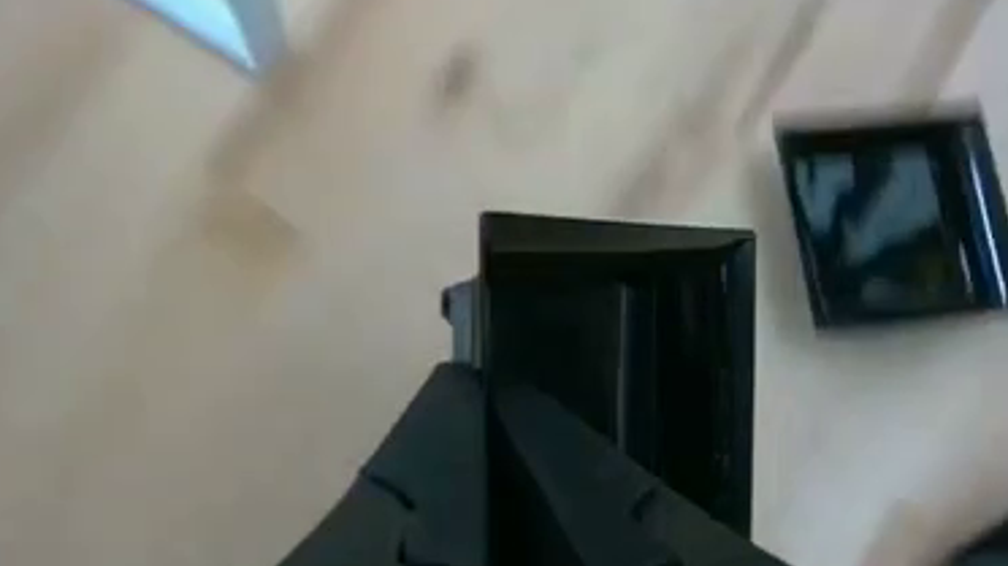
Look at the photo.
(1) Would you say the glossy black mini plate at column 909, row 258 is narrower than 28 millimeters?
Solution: No.
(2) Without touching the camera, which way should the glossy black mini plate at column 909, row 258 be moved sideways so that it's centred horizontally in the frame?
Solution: Left.
